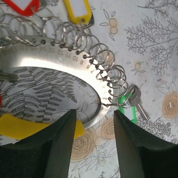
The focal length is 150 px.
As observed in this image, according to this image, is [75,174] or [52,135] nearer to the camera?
[52,135]

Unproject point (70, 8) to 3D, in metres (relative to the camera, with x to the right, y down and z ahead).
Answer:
(-0.017, -0.074, 0.144)

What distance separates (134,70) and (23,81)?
0.123 meters

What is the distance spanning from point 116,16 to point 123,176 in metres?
0.153

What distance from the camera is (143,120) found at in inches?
7.81

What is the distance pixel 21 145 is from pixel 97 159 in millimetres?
131

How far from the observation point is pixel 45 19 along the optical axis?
0.455 ft

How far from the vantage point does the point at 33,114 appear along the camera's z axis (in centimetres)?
14.2

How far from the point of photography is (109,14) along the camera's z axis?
0.163m

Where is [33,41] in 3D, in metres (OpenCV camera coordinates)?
(-0.047, -0.041, 0.135)

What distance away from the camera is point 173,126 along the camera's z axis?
8.84 inches

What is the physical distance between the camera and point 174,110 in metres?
0.223

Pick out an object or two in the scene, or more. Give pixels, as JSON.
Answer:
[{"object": "keyring", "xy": [49, 61]}]

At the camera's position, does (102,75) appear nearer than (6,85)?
No

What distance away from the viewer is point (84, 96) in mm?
161

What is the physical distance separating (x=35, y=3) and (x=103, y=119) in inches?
5.09

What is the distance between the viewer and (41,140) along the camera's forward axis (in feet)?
0.255

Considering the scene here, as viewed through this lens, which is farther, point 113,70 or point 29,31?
point 113,70
